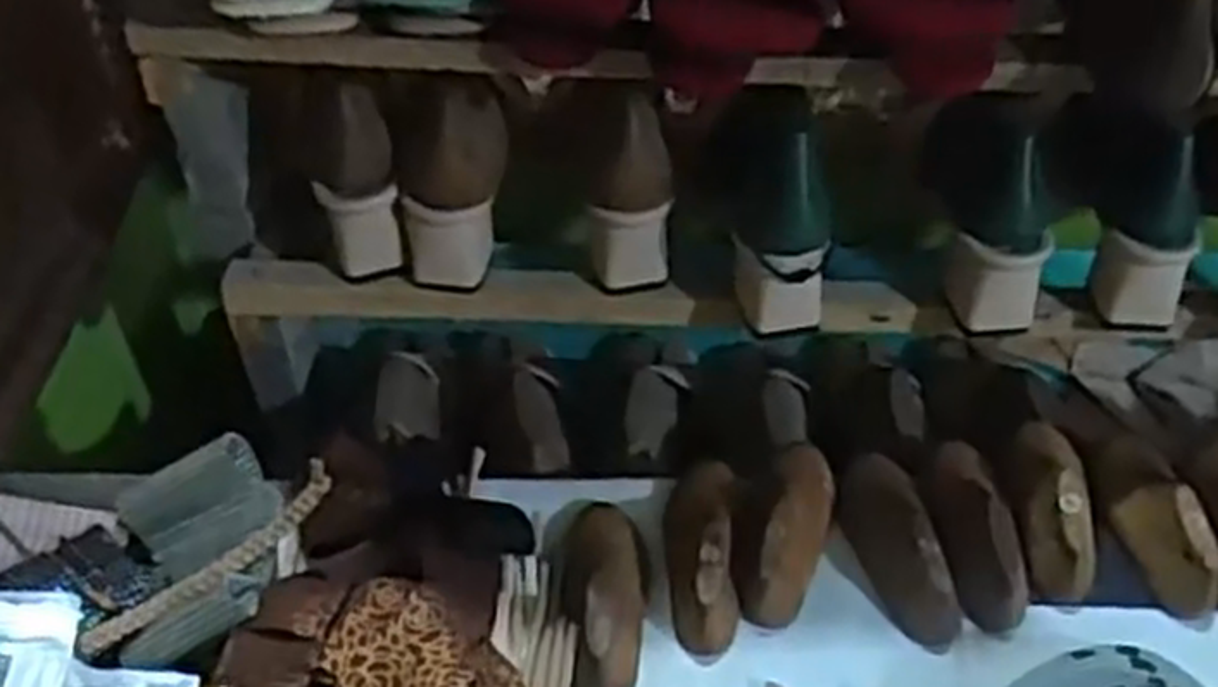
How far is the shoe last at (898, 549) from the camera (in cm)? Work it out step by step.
Opposite edges: (853, 456), (948, 645)
Physical span ≈ 13.2 cm
Span in the image = √((948 − 853)² + (645 − 456)²) = 212 px
Focal length ≈ 1290 px
Distance = focal length × physical span ÷ span in the image = 1290 × 13.2 ÷ 212 = 80.3 cm
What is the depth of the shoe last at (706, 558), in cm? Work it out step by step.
Opposite edges: (699, 461), (704, 657)
Physical span ≈ 12.3 cm
Span in the image = √((704 − 699)² + (657 − 461)²) = 196 px
Distance = focal length × physical span ÷ span in the image = 1290 × 12.3 ÷ 196 = 81.0 cm
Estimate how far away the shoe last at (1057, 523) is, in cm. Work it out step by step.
Opposite edges: (1033, 421), (1074, 602)
Physical span ≈ 11.8 cm
Span in the image = √((1074 − 1033)² + (602 − 421)²) = 186 px
Distance = focal length × physical span ÷ span in the image = 1290 × 11.8 ÷ 186 = 81.8 cm
